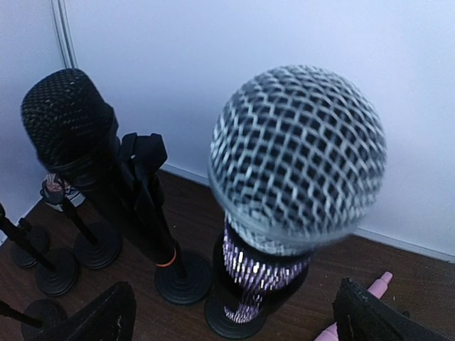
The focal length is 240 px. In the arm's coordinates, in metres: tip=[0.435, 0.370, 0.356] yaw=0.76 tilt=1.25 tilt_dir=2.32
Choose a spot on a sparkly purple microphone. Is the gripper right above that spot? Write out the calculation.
Sparkly purple microphone: at (297, 158)
Going straight down, the gripper lands at: (234, 297)
Offset right in the image ≈ 0.010 m
Offset up in the image ≈ 0.005 m
Image right, in the arm's axes = (cos(yaw), sin(yaw)) = (cos(0.76), sin(0.76)) = (0.725, 0.689)
Image up, in the arm's axes = (-sin(yaw), cos(yaw)) = (-0.689, 0.725)
Move = offset right × image right + offset up × image up = 0.010 × (0.725, 0.689) + 0.005 × (-0.689, 0.725) = (0.004, 0.011) m
Target = tip + move = (0.435, 0.370) + (0.004, 0.011) = (0.439, 0.381) m
Distance to move = √(0.004² + 0.011²) = 0.012 m
Lined up (within 0.02 m)? 0.012 < 0.02, so yes
